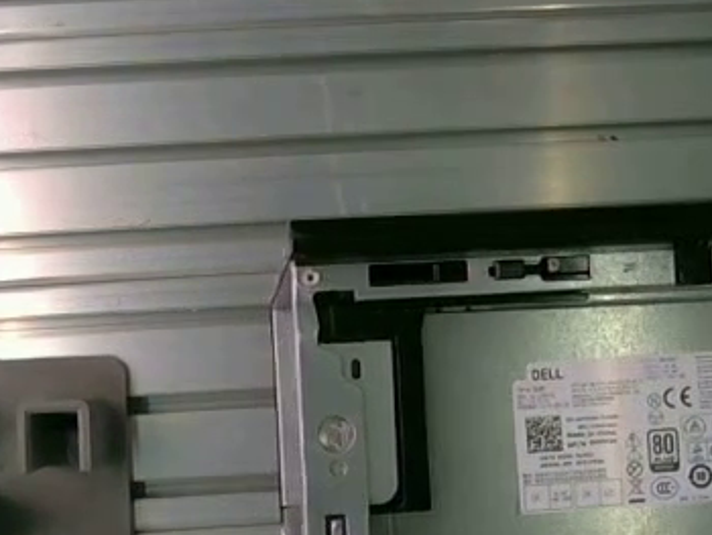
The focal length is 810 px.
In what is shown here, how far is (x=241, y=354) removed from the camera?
0.377m

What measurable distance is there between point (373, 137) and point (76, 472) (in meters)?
0.213

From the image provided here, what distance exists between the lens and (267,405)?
37.6 cm

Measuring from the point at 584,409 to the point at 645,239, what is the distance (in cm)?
5.0

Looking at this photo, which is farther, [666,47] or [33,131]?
[666,47]

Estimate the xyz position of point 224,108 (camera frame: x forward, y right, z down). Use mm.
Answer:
(393, -64, -76)

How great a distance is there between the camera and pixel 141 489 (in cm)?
36.3

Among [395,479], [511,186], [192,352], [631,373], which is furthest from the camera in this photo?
[511,186]

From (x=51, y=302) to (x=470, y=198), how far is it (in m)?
0.207

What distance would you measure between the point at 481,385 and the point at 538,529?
0.044 meters

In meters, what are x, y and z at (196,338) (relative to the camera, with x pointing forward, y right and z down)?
(0.375, -0.076, 0.034)

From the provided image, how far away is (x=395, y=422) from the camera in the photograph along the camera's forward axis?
0.698 feet

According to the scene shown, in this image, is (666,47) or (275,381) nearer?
(275,381)

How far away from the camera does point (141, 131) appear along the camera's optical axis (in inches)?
15.17

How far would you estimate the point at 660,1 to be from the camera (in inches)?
16.93

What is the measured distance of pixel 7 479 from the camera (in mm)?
349

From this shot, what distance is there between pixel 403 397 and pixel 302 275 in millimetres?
42

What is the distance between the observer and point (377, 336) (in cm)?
21.5

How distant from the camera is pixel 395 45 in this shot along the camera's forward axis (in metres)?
0.409

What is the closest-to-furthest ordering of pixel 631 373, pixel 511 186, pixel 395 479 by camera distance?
pixel 395 479 < pixel 631 373 < pixel 511 186

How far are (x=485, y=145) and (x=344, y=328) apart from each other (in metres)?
0.217

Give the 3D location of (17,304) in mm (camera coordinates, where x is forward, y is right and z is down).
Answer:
(366, -160, 17)

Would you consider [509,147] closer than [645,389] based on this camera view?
No
